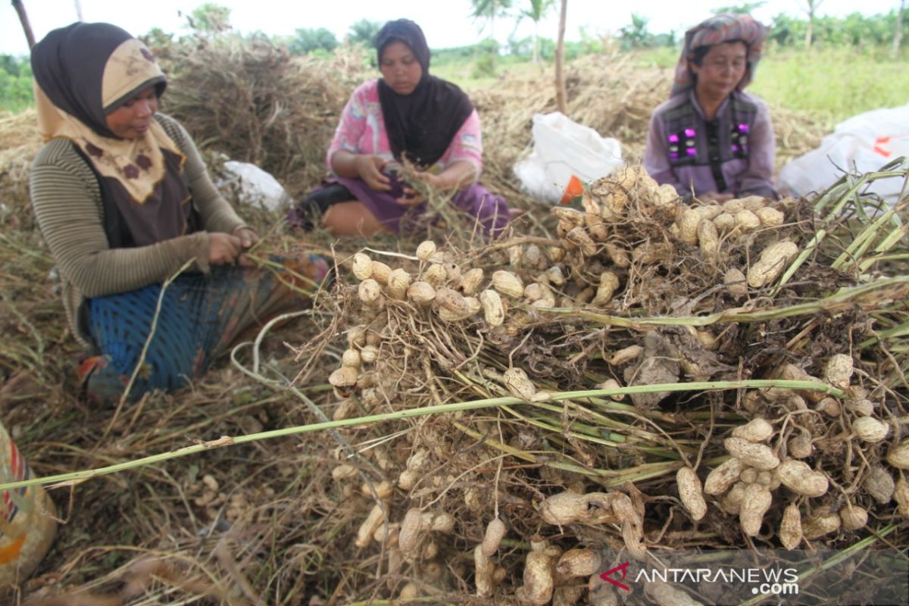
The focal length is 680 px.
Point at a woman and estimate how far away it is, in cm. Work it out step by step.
Pixel: (136, 222)
Edge pixels: (68, 28), (194, 377)
Apparent span = √((194 - 68)² + (377 - 28)²) = 371 px
Actual span ≈ 90.5 cm
Depth = focal length × actual span / apparent span = 680 × 90.5 / 371 = 165.9 cm
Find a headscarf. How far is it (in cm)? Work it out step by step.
Pixel: (81, 119)
Edge pixels: (63, 28), (168, 237)
Apparent span = √((168 - 63)² + (237 - 28)²) = 234 px
Actual span ≈ 54.8 cm
Depth = focal length × actual span / apparent span = 680 × 54.8 / 234 = 159.2 cm
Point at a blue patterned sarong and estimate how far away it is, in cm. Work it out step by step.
Pixel: (185, 324)
Edge pixels: (79, 370), (326, 264)
Apparent span = √((326 - 79)² + (370 - 264)²) = 269 px
Actual span ≈ 68.1 cm
Depth = focal length × actual span / apparent span = 680 × 68.1 / 269 = 172.1 cm
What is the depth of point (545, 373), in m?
0.936
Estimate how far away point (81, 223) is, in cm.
161.2
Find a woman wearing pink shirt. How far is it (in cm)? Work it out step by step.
Pixel: (401, 137)
Edge pixels: (367, 235), (424, 37)
Apparent span = √((424 - 367)² + (235 - 37)²) = 206 px
Actual span ≈ 68.2 cm
Depth = focal length × actual span / apparent span = 680 × 68.2 / 206 = 225.1 cm
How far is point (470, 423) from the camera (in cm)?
95.7
